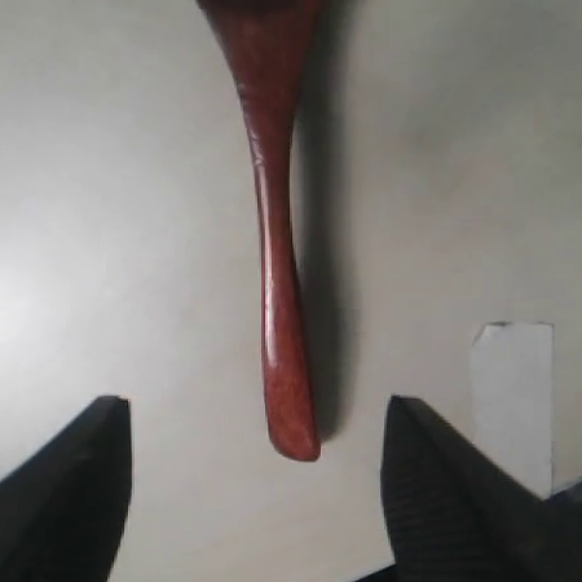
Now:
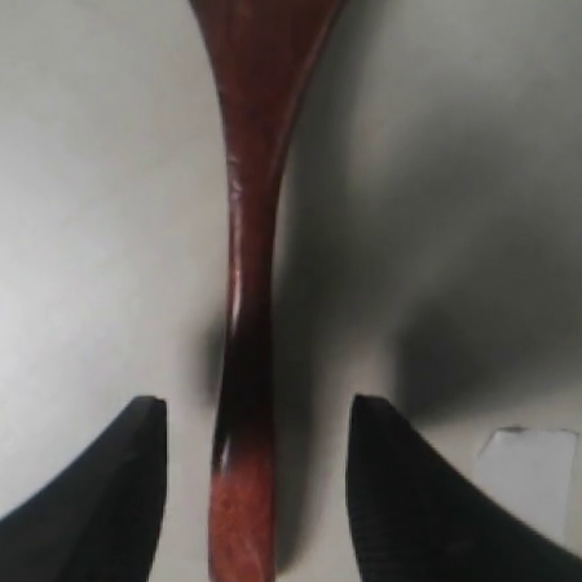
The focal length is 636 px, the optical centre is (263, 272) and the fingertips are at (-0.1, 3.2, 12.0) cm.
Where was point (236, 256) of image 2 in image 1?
[263, 208]
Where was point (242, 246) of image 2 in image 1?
[267, 200]
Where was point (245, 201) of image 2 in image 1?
[265, 167]
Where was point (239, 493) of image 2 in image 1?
[284, 376]
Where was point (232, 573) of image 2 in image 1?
[286, 437]
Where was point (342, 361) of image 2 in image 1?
[354, 268]
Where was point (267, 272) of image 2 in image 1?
[286, 218]
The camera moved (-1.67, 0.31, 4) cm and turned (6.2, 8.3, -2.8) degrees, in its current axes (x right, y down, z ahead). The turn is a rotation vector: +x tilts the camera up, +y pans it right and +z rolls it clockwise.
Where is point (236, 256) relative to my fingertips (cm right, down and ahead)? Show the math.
Match in image 1: (263, 208)
Lens distortion: small
With the camera's turn undone = (263, 208) rotated by (-6.2, -8.3, 2.8) degrees = (172, 275)
Shift in x = 172 - 236 = -64 px
Pixels from centre = 172 - 263 = -91 px
Depth = (focal length * move right - pixels from centre * move ahead) / shift = (636 * (-1.67) - (-91) * 4) / (-64) = (-1062.12 - (-364)) / (-64) = -698.12 / (-64) = 10.9 cm
Right of the camera = (x - centre x) * depth / focal length = (236 - 263) * 10.9 / 636 = -0.5 cm
Down from the camera = (y - centre y) * depth / focal length = (256 - 272) * 10.9 / 636 = -0.3 cm
Offset = (right, down, depth) - fingertips = (-0.5, -0.3, 10.9) - (-0.1, 3.2, 12.0) = (-0.4, -3.5, -1.1) cm
Between the fingers? no
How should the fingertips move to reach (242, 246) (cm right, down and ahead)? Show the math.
Match in image 1: (267, 200)
Lens distortion: small
With the camera's turn undone = (267, 200) rotated by (-6.2, -8.3, 2.8) degrees = (176, 267)
Shift in x = 176 - 242 = -66 px
Pixels from centre = 176 - 263 = -87 px
Depth = (focal length * move right - pixels from centre * move ahead) / shift = (636 * (-1.67) - (-87) * 4) / (-66) = (-1062.12 - (-348)) / (-66) = -714.12 / (-66) = 10.8 cm
Right of the camera = (x - centre x) * depth / focal length = (242 - 263) * 10.8 / 636 = -0.4 cm
Down from the camera = (y - centre y) * depth / focal length = (246 - 272) * 10.8 / 636 = -0.4 cm
Offset = (right, down, depth) - fingertips = (-0.4, -0.4, 10.8) - (-0.1, 3.2, 12.0) = (-0.3, -3.6, -1.2) cm
Between the fingers? no
